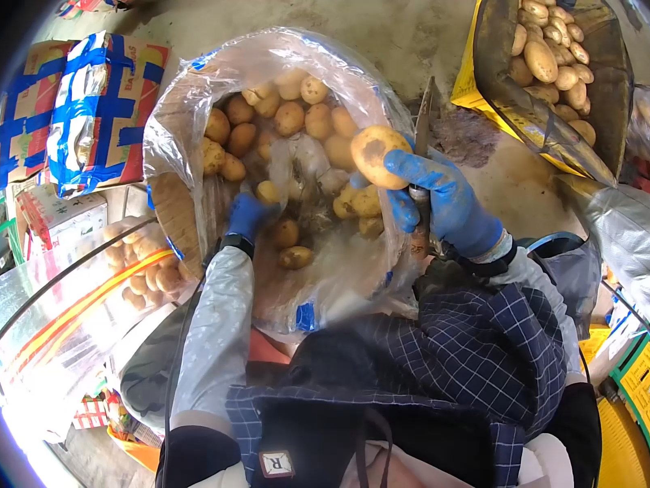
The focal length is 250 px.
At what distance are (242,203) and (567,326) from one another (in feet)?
1.86

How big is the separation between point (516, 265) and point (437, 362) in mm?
144

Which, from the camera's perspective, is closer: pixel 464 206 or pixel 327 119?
pixel 464 206

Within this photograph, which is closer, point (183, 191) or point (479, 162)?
point (183, 191)

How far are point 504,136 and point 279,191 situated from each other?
0.54m

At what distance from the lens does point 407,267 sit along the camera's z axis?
38.6cm

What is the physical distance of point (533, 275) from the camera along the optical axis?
218mm

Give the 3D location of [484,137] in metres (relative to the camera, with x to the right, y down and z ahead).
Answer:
(0.354, -0.249, 0.445)

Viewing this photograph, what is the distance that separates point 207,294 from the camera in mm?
328

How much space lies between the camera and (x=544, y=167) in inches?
17.31

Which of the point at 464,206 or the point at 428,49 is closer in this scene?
the point at 464,206

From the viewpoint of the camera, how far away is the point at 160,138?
325 mm

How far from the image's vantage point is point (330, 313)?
1.195ft

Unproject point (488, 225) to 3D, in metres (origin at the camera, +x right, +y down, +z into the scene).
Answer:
(0.166, -0.020, 0.216)

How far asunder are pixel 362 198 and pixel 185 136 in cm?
35.9

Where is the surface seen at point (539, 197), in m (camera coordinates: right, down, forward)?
(0.581, -0.136, 0.489)

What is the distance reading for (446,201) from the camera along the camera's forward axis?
208 millimetres

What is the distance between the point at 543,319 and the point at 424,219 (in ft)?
0.63

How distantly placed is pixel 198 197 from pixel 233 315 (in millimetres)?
251

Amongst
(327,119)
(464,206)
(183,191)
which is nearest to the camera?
(464,206)

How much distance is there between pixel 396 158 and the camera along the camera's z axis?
20.3 cm

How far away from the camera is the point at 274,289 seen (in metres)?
0.49

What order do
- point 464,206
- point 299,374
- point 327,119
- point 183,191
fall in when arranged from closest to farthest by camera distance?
1. point 464,206
2. point 299,374
3. point 183,191
4. point 327,119
